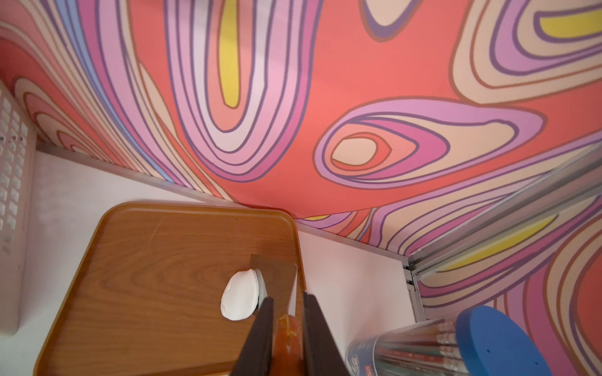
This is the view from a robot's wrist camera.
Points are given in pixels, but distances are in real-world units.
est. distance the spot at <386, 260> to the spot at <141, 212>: 46.2 cm
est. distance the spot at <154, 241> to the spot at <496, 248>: 54.4 cm
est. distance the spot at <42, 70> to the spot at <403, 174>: 53.7 cm
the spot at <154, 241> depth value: 31.8 cm
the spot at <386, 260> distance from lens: 44.1 cm
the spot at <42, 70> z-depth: 28.9 cm
